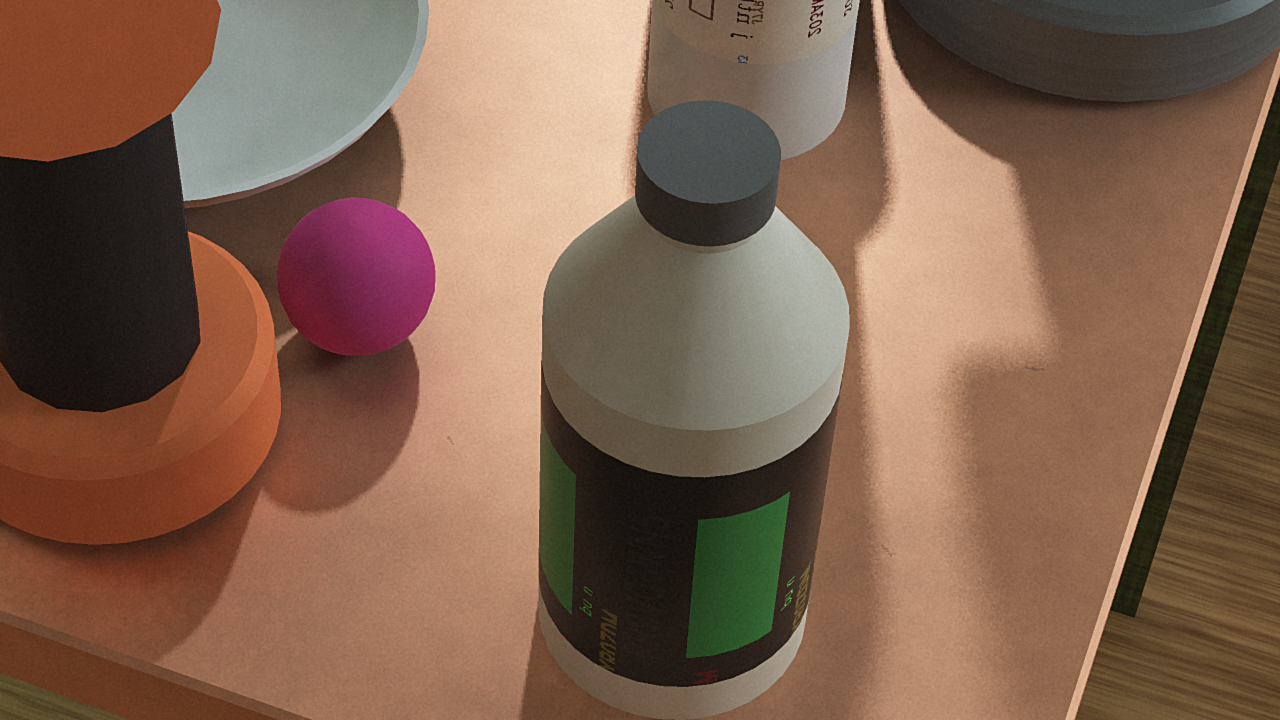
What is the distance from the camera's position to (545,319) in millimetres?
583

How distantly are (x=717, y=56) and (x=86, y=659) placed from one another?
0.243 metres

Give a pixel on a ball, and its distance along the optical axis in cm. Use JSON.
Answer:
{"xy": [356, 276], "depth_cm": 69.3}

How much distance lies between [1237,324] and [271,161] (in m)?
1.312

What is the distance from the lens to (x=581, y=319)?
572 millimetres

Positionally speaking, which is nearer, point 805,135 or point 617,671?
point 617,671

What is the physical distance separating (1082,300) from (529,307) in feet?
0.513

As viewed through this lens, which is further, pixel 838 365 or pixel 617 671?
pixel 617 671

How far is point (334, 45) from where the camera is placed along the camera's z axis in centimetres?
79.3

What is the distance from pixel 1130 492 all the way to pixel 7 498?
0.293 metres

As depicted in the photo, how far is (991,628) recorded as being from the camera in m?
0.674

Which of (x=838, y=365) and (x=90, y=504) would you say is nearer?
(x=838, y=365)

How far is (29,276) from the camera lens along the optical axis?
626mm

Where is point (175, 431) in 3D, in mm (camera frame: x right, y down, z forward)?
(-116, 18, 661)

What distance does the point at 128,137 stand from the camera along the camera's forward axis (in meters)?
0.583

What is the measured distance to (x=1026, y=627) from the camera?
0.675 m

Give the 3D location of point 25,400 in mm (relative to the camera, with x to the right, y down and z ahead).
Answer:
(-155, 10, 666)

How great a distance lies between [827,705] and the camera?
0.657 m
